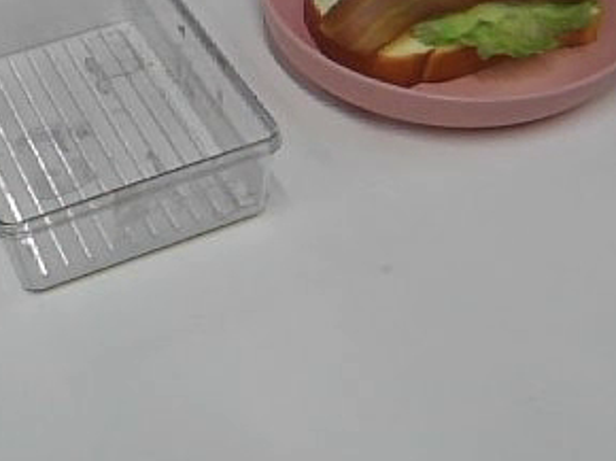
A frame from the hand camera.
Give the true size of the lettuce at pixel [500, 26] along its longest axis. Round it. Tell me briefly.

The maximum extent of the lettuce at pixel [500, 26] is roughly 9 centimetres.

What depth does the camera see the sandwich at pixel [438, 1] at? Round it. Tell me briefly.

The depth of the sandwich at pixel [438, 1] is 54 centimetres.

